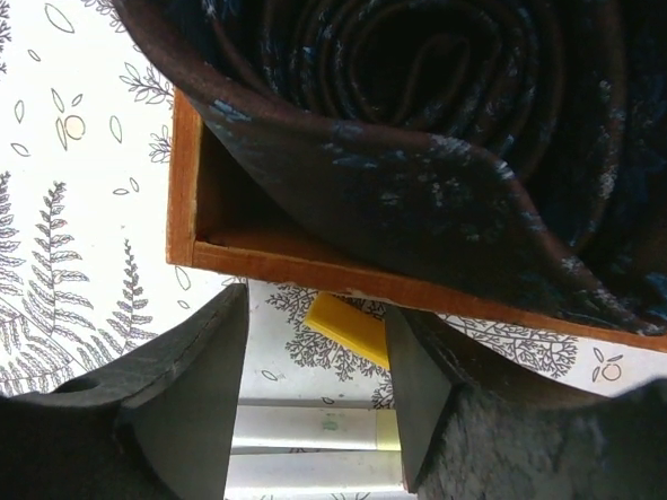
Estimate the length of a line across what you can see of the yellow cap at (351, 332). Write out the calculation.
Physical span ≈ 1.2 cm
Opposite edges: (345, 346), (362, 312)
Span in the image = √((362 - 345)² + (346 - 312)²) = 38 px
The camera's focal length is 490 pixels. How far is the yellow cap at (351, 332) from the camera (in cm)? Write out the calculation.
Depth = focal length × physical span / span in the image = 490 × 1.2 / 38 = 15.5 cm
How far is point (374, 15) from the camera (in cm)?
9.8
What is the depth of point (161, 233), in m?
0.158
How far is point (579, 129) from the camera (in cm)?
8.8
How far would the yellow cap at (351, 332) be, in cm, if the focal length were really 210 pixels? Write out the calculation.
Depth = focal length × physical span / span in the image = 210 × 1.2 / 38 = 6.6 cm
